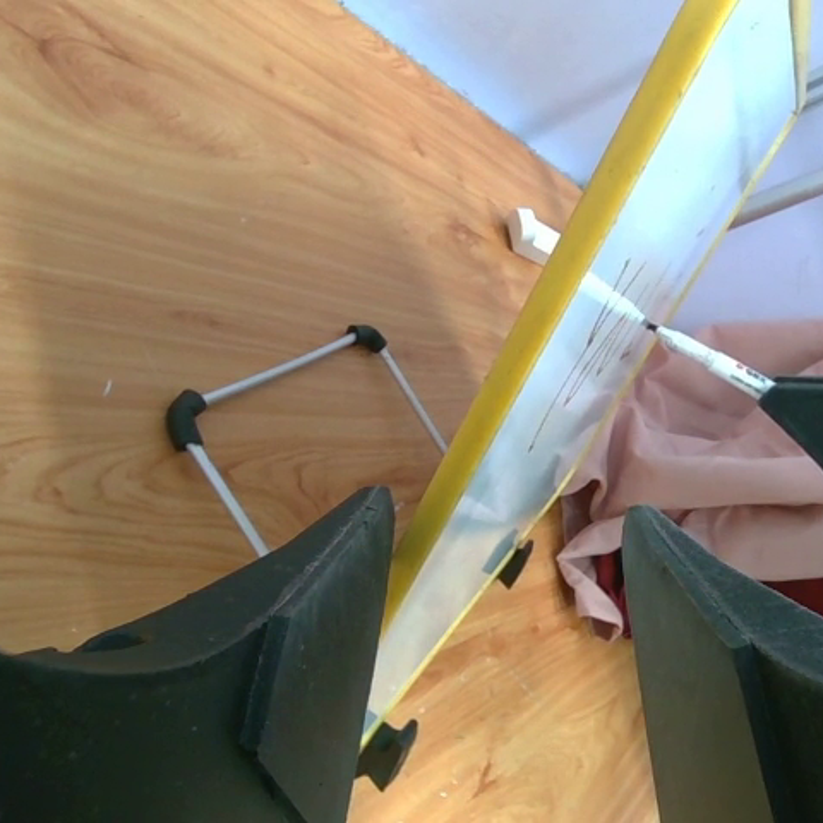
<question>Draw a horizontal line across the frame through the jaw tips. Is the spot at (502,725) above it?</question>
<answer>No.</answer>
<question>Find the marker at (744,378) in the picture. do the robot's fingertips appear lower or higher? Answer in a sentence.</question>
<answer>In the picture, the robot's fingertips appear lower than the marker at (744,378).</answer>
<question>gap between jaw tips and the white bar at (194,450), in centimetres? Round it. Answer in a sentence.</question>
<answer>The distance separating the white bar at (194,450) from the fingertips is 18 centimetres.</answer>
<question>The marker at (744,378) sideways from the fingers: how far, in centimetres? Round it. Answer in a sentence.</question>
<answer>The sideways correction needed to align the end effector with the marker at (744,378) is 10 centimetres to the right.</answer>
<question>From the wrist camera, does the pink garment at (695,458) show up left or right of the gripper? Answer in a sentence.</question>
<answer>The side of the gripper that the pink garment at (695,458) is on is the right.</answer>
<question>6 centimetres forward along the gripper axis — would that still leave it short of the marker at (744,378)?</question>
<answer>Yes.</answer>
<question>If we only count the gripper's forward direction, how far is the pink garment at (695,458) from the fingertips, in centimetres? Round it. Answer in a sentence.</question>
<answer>Only counting the approach direction, the pink garment at (695,458) is forward of the fingertip plane by 23 centimetres.</answer>
